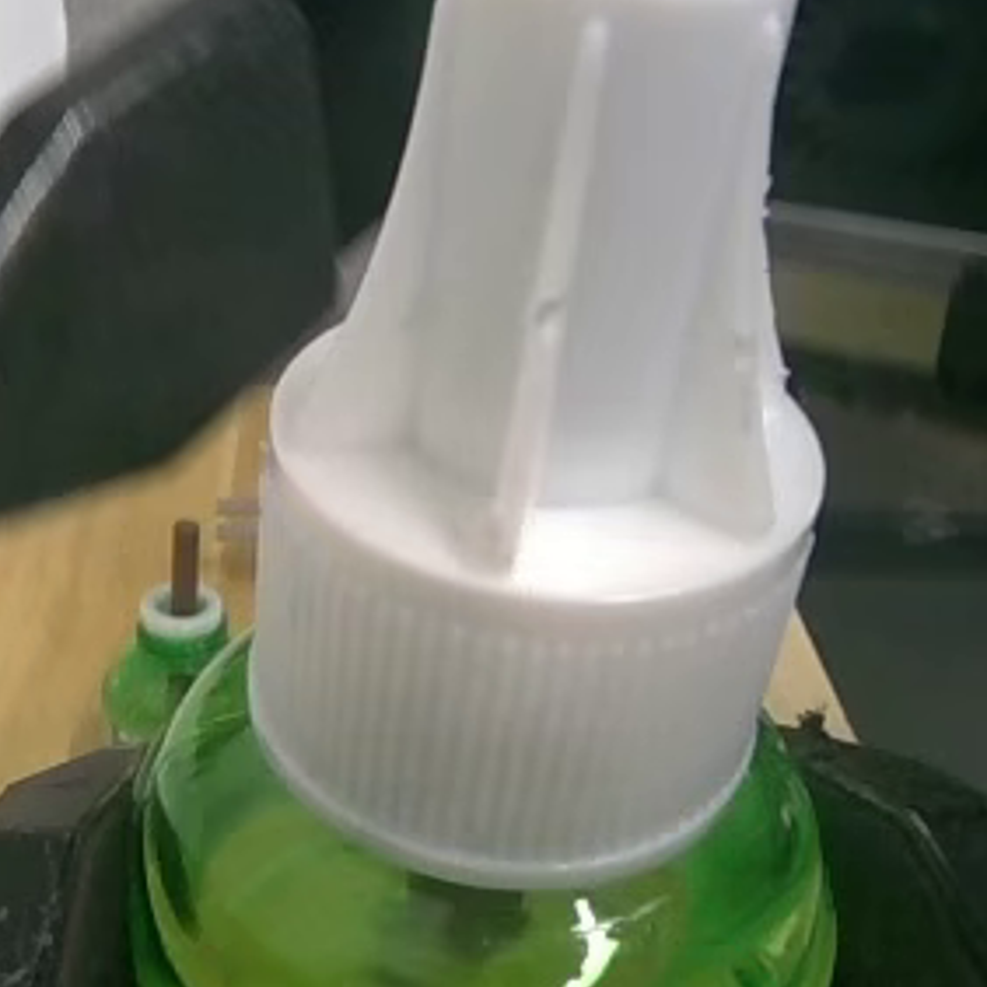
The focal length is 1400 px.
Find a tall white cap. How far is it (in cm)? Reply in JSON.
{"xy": [547, 474], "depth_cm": 5.9}
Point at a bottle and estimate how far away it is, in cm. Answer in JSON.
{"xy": [488, 911], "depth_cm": 6.7}
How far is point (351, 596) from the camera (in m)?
0.06
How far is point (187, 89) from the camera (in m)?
0.08
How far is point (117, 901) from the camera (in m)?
0.08
